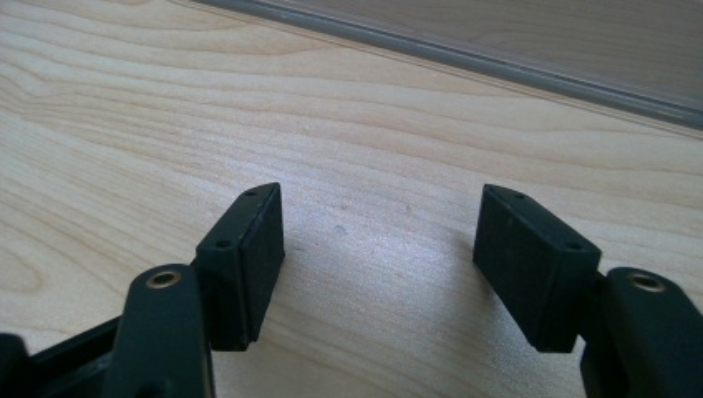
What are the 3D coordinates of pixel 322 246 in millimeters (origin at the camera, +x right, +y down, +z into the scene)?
(-9, 15, 112)

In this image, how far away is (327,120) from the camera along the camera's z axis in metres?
0.136

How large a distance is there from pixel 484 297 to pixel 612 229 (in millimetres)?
51

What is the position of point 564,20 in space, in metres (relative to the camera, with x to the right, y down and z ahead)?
(0.098, -0.081, 0.164)

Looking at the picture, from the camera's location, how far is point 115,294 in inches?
4.11

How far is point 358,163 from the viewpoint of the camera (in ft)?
0.414

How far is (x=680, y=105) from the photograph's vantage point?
14.2 cm

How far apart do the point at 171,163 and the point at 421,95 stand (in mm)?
96

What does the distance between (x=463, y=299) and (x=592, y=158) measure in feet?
0.243

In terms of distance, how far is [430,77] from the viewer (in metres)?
0.146

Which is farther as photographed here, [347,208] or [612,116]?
[612,116]

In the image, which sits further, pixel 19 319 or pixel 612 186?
pixel 612 186

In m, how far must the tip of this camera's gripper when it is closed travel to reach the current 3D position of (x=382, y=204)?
0.008

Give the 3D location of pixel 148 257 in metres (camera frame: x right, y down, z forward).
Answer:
(-0.062, 0.018, 0.110)

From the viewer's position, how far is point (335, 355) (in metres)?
0.097

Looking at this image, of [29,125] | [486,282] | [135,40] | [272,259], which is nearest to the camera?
[272,259]

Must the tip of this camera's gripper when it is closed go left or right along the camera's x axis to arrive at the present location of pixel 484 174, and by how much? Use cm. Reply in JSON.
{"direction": "right", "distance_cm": 3.8}

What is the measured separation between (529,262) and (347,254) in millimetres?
53

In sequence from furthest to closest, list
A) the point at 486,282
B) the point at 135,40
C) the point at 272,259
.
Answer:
the point at 135,40 > the point at 486,282 > the point at 272,259

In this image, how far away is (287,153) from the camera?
5.05 inches

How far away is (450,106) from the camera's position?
5.47 inches

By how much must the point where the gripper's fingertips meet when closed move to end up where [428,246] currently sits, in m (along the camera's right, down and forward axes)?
(0.015, 0.008, 0.000)

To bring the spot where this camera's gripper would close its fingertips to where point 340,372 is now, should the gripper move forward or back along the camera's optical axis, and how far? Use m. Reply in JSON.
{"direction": "back", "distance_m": 0.018}

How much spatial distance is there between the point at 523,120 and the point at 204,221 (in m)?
0.120

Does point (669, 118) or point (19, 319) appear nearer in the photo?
point (19, 319)

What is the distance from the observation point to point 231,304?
6.6 cm

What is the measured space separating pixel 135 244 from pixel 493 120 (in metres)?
0.131
